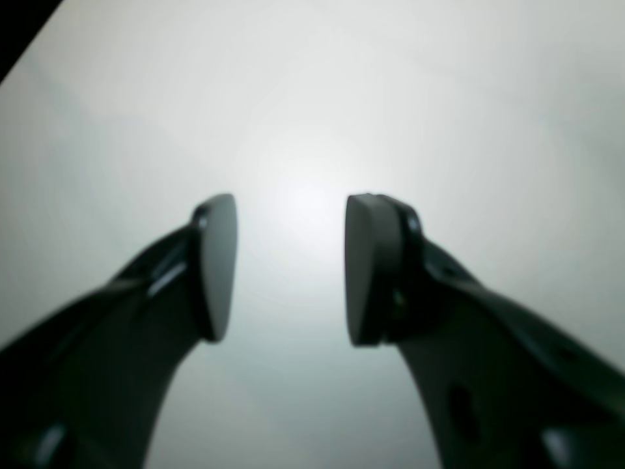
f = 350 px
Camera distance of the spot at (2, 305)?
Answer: 24.4 cm
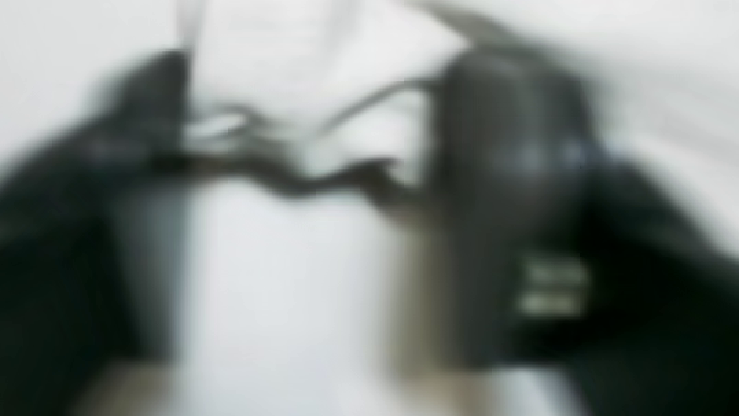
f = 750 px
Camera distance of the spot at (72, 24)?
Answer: 12.0 cm
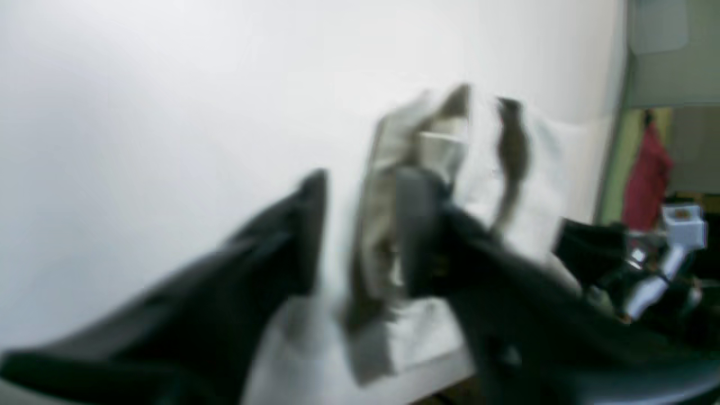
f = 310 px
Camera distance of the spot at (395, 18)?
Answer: 19.8 cm
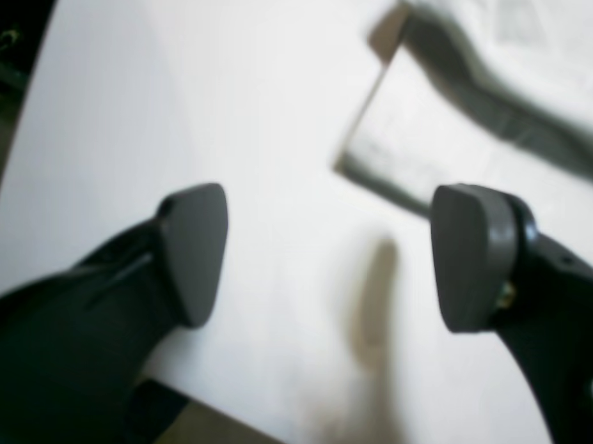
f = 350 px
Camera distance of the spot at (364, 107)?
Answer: 15.4 cm
